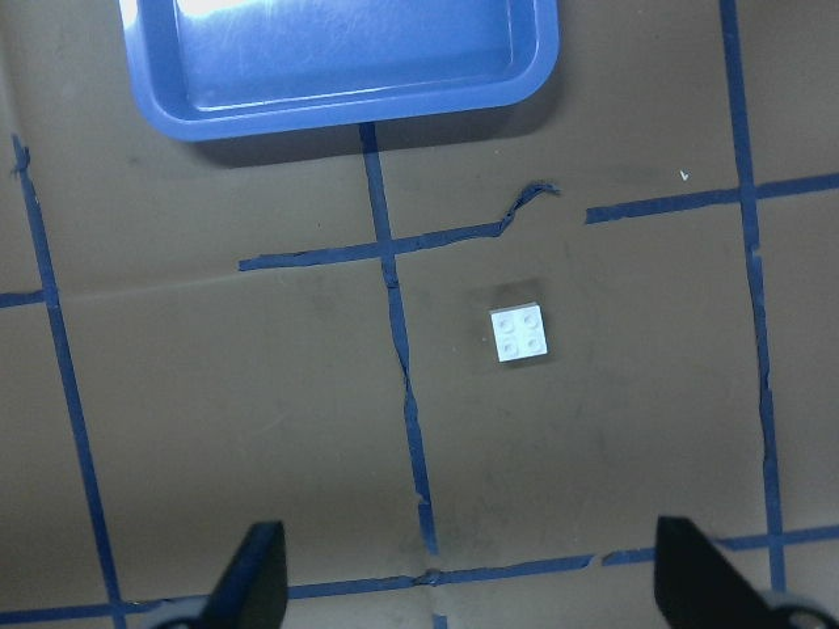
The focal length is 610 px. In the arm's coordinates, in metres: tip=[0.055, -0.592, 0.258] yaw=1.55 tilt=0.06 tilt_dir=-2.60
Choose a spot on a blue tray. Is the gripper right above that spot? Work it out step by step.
Blue tray: pixel (223, 68)
Going straight down, the gripper lands at: (453, 375)
Offset right in the image ≈ -0.147 m
Offset up in the image ≈ 0.210 m
Image right, in the arm's axes = (cos(yaw), sin(yaw)) = (cos(1.55), sin(1.55)) = (0.021, 1.000)
Image up, in the arm's axes = (-sin(yaw), cos(yaw)) = (-1.000, 0.021)
Move = offset right * image right + offset up * image up = -0.147 * (0.021, 1.000) + 0.210 * (-1.000, 0.021) = (-0.213, -0.143) m
Target = tip + move = (0.055, -0.592) + (-0.213, -0.143) = (-0.158, -0.735) m
Length of the move = sqrt((-0.213)^2 + (-0.143)^2) = 0.257 m
Lined up (within 0.02 m)? 0.257 >= 0.02, so no
